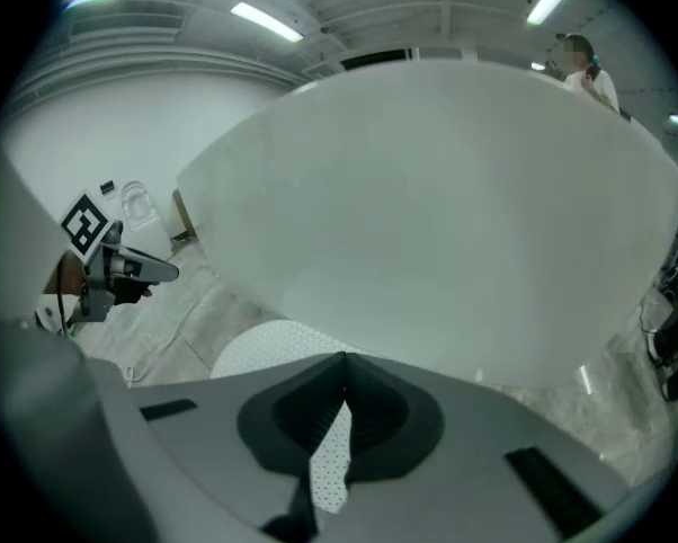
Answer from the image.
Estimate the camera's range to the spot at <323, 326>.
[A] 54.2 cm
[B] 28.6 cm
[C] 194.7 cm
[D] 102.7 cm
[A]
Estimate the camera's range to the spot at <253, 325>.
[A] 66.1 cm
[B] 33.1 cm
[A]
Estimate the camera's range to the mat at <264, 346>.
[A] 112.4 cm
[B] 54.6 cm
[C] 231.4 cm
[B]
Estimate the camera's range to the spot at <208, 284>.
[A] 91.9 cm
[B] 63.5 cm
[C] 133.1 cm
[A]
